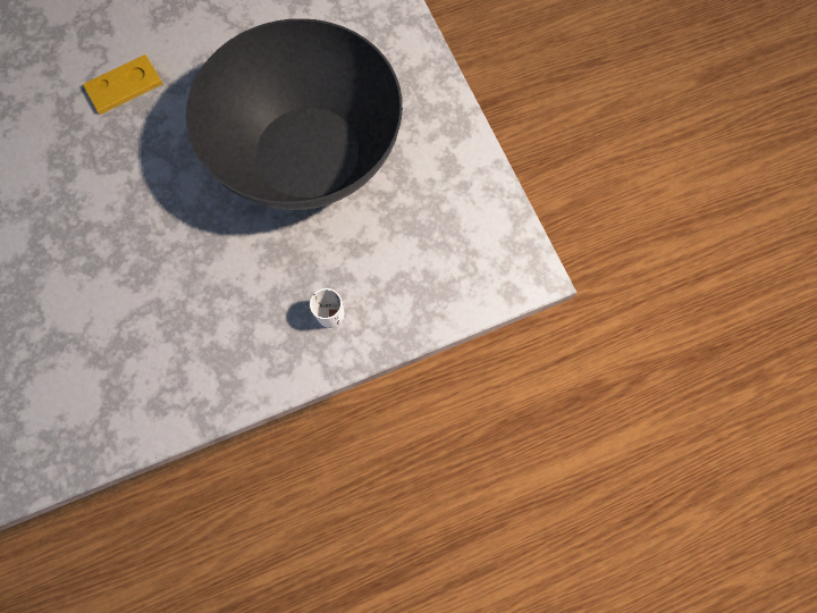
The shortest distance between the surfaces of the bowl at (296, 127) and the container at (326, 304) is 0.092 meters.
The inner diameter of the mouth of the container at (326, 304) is 0.033 meters.
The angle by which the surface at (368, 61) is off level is 70°.
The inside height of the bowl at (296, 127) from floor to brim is 0.095 meters.
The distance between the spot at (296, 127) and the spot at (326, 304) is 0.247 meters.
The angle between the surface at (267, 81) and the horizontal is 55°.
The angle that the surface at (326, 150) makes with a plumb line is 90°.
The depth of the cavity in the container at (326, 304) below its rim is 0.042 meters.
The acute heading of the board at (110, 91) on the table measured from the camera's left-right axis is 32°.
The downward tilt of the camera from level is 73°.
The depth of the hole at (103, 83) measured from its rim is 0.004 meters.
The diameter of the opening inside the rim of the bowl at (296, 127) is 0.240 meters.
